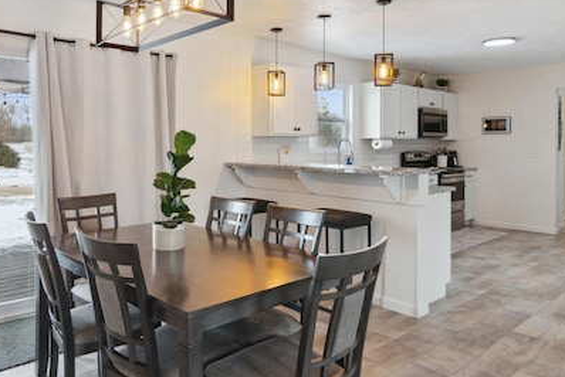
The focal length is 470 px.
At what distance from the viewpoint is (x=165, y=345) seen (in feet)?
6.58

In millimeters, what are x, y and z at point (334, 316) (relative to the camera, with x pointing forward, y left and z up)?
(1638, -171, -429)

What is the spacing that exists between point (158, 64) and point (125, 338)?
285cm

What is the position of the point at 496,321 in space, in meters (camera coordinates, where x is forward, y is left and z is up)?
(3.62, -1.55, -0.96)

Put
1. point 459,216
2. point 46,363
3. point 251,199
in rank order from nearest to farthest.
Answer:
point 46,363 → point 251,199 → point 459,216

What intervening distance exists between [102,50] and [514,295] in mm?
4047

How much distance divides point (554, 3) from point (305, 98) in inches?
96.8

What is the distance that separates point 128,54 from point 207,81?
0.95 meters

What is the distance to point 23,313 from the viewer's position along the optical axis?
3.56 m

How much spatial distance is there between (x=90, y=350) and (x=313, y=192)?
8.35 feet

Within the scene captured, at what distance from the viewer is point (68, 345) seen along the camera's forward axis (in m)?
2.10

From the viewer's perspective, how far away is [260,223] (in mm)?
4732

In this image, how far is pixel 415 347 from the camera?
3.15m

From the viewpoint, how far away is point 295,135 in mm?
5182

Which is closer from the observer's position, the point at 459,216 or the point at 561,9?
the point at 561,9

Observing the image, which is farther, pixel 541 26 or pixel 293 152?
pixel 293 152

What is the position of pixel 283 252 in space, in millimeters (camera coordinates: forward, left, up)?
(2394, 2, -319)

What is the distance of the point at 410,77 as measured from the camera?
7410 mm

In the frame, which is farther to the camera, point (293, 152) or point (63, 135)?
point (293, 152)

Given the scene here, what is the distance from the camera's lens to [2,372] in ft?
8.86

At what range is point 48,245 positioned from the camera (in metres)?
2.06

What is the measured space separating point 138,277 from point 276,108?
11.6 feet

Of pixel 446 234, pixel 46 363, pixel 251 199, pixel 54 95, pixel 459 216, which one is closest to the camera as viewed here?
pixel 46 363
